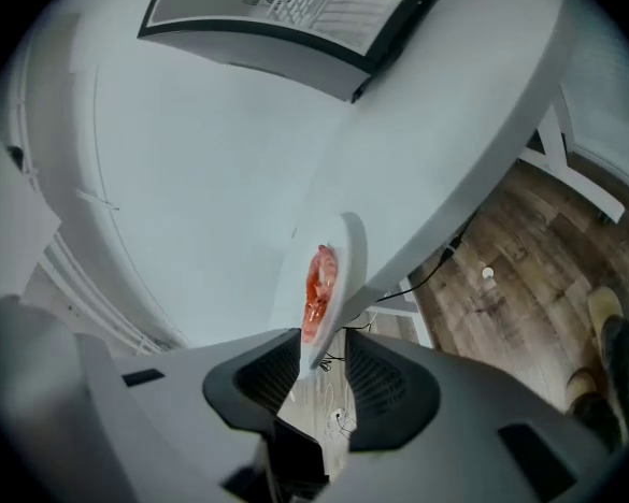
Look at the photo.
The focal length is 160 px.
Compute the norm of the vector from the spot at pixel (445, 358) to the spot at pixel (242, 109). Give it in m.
About 0.736 meters
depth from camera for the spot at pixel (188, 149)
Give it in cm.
About 52.5 centimeters
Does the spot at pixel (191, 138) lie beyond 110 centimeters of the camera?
No
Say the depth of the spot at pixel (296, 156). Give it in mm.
About 555 millimeters
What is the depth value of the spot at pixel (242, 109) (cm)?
About 43.5 centimeters
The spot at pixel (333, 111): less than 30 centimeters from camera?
No
